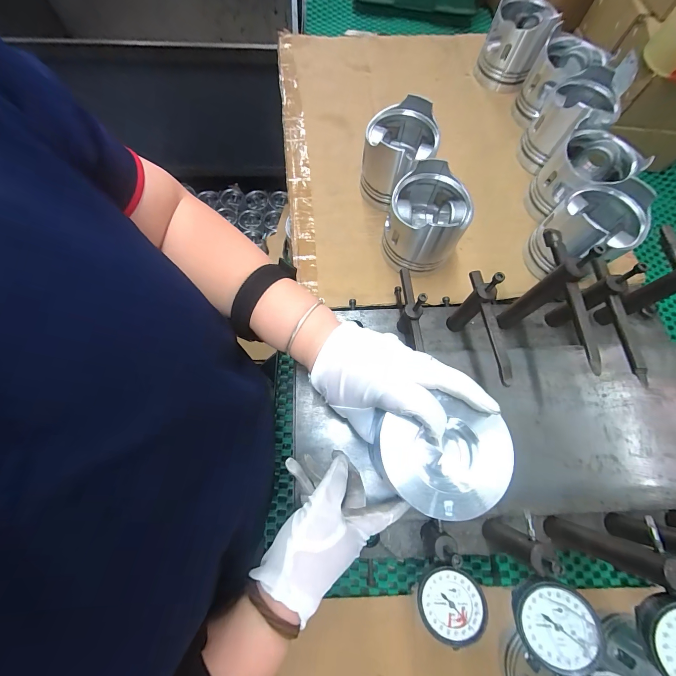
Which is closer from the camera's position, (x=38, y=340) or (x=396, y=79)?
(x=38, y=340)

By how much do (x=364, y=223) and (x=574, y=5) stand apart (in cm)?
85.7

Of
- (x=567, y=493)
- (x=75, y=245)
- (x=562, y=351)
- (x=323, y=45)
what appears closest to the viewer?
(x=75, y=245)

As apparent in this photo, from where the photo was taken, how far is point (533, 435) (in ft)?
1.150

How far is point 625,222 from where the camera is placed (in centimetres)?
42.1

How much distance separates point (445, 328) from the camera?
1.340ft

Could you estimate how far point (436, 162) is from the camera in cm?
39.9

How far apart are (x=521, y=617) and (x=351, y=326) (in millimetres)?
264

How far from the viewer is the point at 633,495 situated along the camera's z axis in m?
0.330

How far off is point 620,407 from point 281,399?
1.475 feet

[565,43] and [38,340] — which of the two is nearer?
[38,340]

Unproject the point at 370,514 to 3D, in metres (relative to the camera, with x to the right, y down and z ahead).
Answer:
(0.030, 0.159, 0.275)

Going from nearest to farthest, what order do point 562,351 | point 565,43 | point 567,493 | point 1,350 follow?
point 1,350 < point 567,493 < point 562,351 < point 565,43

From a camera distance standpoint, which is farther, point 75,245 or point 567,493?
point 567,493

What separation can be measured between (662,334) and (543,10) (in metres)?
0.622

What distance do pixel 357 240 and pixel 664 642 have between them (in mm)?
486

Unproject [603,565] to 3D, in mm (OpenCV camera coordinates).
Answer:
(391, 335, 450)

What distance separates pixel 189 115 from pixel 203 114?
0.064 m

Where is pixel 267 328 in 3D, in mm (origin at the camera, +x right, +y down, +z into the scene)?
(-66, -9, 290)

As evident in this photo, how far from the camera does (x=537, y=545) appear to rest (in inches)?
9.74

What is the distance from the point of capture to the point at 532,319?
41.4cm

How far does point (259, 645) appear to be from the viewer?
0.206 m

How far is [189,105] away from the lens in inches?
47.53
